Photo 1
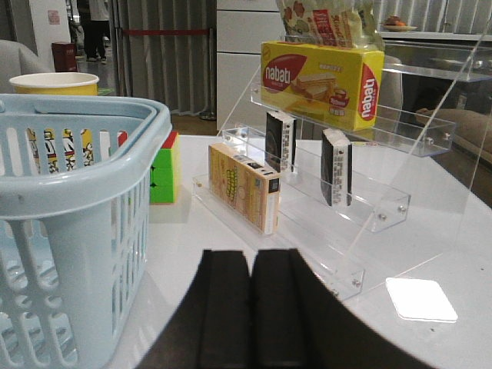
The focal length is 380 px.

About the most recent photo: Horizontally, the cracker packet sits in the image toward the right.
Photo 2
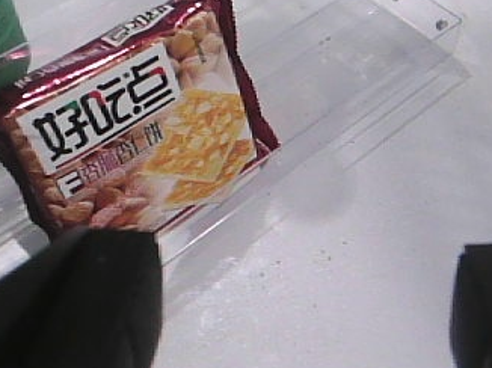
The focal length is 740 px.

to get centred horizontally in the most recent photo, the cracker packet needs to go right.
